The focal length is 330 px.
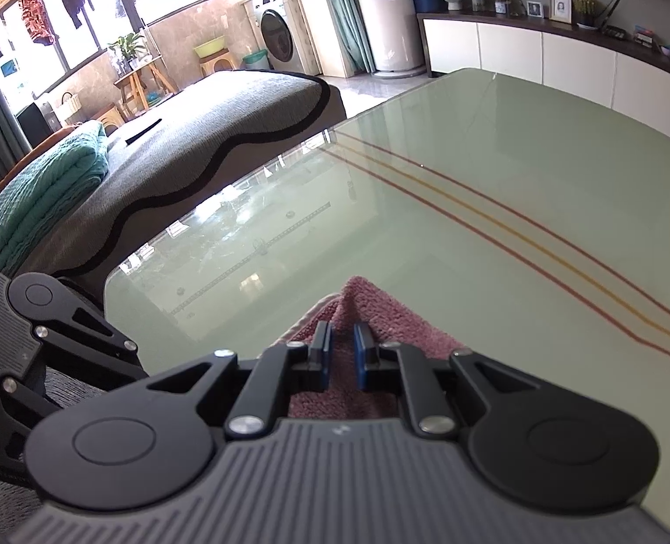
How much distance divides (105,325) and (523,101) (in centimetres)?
50.6

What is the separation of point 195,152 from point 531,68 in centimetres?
147.6

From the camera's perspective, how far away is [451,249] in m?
0.224

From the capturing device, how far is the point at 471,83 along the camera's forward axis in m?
0.408

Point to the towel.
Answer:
(383,315)

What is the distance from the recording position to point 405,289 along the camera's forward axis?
0.214m

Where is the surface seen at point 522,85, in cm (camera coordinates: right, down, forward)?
(28.8, -28.3, 37.6)

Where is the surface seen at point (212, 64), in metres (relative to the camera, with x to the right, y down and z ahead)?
(-1.127, -1.863, 2.359)

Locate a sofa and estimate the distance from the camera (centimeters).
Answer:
(187, 128), 73.1 centimeters

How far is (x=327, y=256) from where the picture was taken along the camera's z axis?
0.828 ft

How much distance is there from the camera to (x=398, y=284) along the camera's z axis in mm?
218

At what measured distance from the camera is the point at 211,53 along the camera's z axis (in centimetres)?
233.7

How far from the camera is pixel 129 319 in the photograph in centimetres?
27.0

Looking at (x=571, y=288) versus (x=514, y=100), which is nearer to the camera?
(x=571, y=288)

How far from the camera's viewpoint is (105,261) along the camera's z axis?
1.954ft

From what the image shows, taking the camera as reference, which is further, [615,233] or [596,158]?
[596,158]

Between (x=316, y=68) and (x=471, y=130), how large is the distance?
2.331m

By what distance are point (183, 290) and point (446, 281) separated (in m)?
0.222

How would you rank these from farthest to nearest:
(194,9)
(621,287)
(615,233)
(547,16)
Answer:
(194,9), (547,16), (615,233), (621,287)
